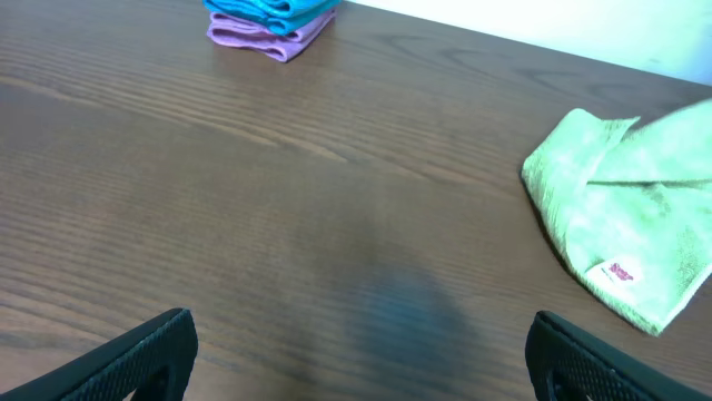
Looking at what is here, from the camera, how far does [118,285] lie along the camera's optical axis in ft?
0.715

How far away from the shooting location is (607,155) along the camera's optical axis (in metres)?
0.333

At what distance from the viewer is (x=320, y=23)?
0.461 metres

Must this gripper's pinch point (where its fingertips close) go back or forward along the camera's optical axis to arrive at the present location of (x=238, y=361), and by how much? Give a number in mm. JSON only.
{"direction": "forward", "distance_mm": 106}

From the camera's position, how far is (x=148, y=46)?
1.287 ft

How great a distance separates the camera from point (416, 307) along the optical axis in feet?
0.785

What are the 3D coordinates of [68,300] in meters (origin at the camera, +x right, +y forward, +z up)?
(-0.169, 0.208, -0.058)

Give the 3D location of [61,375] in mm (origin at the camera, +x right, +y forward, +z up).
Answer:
(-50, 60, -29)

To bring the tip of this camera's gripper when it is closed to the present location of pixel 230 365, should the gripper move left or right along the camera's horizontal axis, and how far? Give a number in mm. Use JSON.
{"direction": "left", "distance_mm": 70}

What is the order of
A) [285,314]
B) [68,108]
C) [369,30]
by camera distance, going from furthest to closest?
[369,30] > [68,108] > [285,314]

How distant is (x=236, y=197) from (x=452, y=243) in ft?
0.555

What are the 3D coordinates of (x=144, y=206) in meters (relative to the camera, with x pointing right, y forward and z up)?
(-0.154, 0.257, -0.004)

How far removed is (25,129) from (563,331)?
1.265ft

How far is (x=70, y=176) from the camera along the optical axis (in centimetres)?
26.5

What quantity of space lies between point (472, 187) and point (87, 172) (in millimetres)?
311

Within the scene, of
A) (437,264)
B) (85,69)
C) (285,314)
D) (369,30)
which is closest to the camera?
(285,314)

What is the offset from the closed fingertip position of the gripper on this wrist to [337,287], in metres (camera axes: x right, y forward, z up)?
(-0.013, 0.144, -0.024)

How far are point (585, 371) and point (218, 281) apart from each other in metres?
0.209

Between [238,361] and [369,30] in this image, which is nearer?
[238,361]

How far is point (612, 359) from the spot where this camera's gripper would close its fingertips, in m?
0.056

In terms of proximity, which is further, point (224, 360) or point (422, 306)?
point (422, 306)

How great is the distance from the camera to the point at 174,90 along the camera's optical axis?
349 millimetres

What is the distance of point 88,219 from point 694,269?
453 millimetres

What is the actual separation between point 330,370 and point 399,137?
22.5 centimetres

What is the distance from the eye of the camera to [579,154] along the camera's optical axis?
33.8 cm

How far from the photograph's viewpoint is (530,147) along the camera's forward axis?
1.240ft
